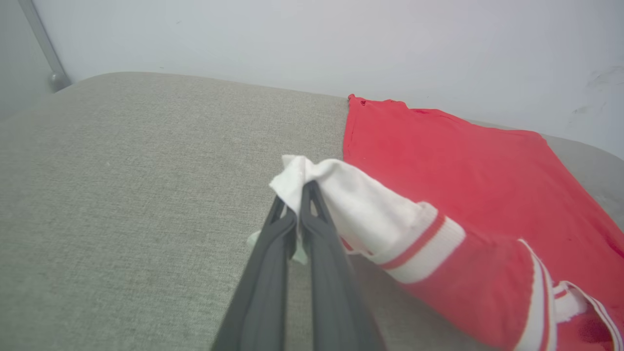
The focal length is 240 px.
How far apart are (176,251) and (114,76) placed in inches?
15.20

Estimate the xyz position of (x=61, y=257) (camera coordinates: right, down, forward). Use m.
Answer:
(-0.180, 0.065, 0.164)

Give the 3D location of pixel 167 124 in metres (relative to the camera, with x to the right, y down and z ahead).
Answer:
(-0.172, -0.053, 0.287)

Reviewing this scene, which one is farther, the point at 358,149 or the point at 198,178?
the point at 358,149

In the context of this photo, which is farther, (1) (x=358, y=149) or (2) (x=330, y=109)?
(2) (x=330, y=109)

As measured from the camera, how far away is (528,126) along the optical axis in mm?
647

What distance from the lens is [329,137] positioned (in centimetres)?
30.6

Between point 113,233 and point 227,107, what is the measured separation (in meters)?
0.213

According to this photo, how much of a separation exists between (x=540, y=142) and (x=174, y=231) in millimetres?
531

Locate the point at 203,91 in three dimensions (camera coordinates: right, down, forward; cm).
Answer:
(-16.6, -12.0, 37.3)

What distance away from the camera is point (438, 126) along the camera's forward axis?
377 mm

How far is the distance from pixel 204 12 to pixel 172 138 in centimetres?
39.3

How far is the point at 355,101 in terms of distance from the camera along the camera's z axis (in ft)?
1.344

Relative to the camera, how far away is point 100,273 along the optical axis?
0.161m

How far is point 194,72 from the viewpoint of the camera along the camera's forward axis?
593 mm

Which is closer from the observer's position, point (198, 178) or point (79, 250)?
point (79, 250)

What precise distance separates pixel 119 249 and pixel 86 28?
2.148 feet

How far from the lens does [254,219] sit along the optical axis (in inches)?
8.02

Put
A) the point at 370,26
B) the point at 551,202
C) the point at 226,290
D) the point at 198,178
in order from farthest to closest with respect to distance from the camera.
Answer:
1. the point at 370,26
2. the point at 551,202
3. the point at 198,178
4. the point at 226,290

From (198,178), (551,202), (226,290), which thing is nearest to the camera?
(226,290)

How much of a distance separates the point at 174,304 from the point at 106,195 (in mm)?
121

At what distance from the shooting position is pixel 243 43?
54.4cm

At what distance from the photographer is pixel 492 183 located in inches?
11.18
